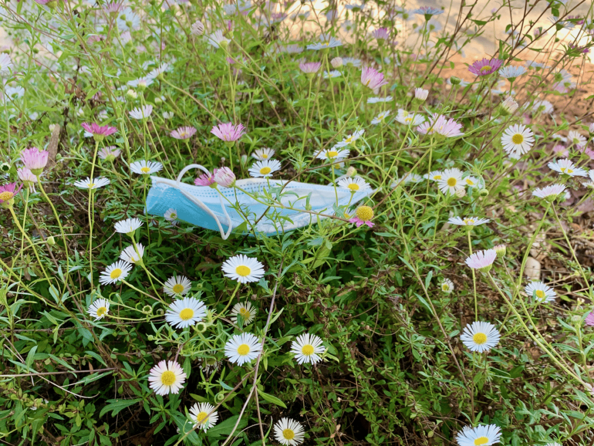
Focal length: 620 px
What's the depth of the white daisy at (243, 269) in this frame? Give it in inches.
From where the picture was taken, the white daisy at (243, 269) is about 14.6 inches away.
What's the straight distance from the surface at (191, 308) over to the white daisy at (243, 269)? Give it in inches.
The white daisy at (243, 269) lies at a distance from the surface at (191, 308) of about 1.5 inches.
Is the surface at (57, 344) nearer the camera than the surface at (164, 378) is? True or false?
False.
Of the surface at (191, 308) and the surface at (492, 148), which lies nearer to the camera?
Of the surface at (191, 308) and the surface at (492, 148), nearest the camera position is the surface at (191, 308).
